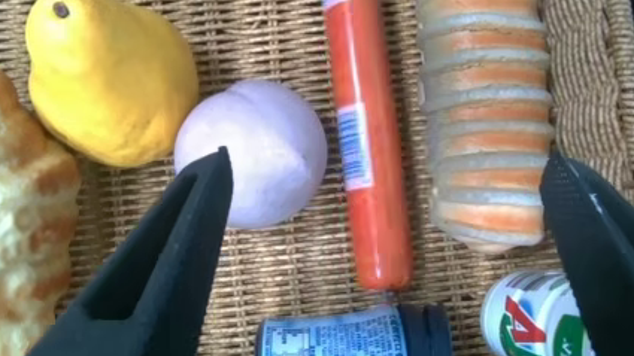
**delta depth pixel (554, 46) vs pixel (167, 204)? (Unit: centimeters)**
12.0 cm

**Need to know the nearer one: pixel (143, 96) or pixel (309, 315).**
pixel (143, 96)

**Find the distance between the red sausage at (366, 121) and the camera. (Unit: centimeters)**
23.2 cm

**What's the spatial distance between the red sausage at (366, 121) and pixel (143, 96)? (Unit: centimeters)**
9.8 cm

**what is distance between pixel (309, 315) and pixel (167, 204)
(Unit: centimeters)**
15.4 cm

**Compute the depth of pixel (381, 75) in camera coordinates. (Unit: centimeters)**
23.5 cm

